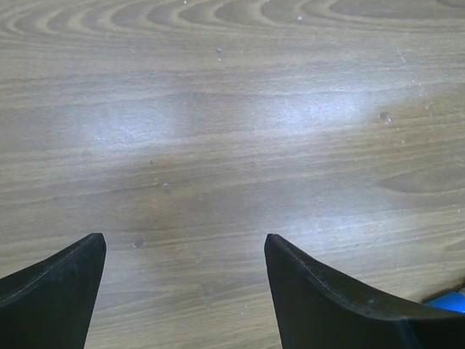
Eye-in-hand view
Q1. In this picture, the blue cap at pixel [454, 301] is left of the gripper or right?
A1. right

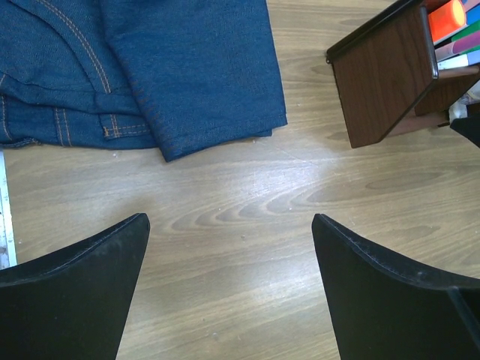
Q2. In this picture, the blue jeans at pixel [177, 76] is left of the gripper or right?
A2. left

